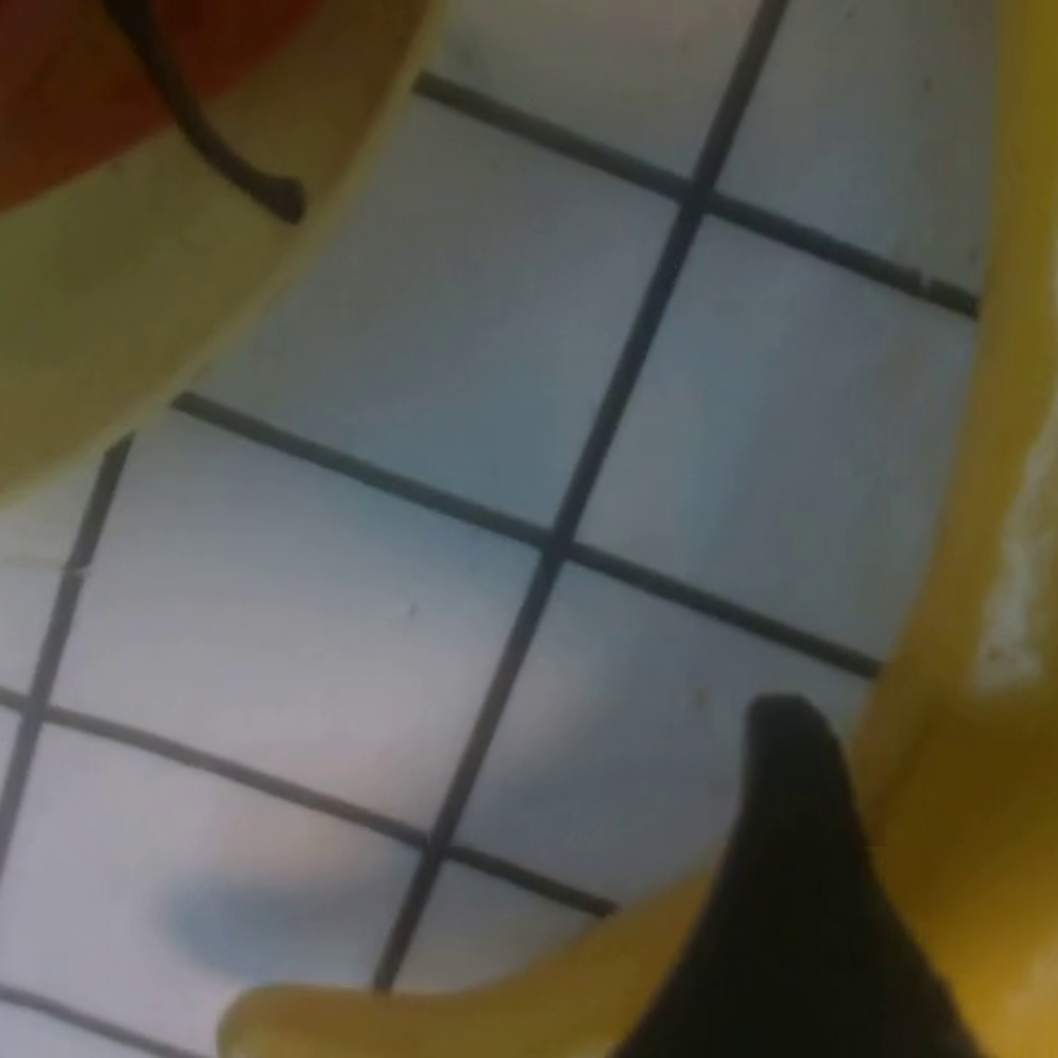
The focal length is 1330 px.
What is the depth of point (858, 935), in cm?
7.8
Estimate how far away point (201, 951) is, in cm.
17.9
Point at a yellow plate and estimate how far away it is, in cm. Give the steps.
Position in the image: (54, 320)
Endpoints: (107, 165), (215, 349)
Size in pixels = √((215 - 107)² + (349 - 165)²) = 213 px
Real size ≈ 2.4 cm
Distance = focal length · real size / size in pixels = 1330 · 2.4 / 213 = 15.0 cm
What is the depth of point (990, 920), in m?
0.121
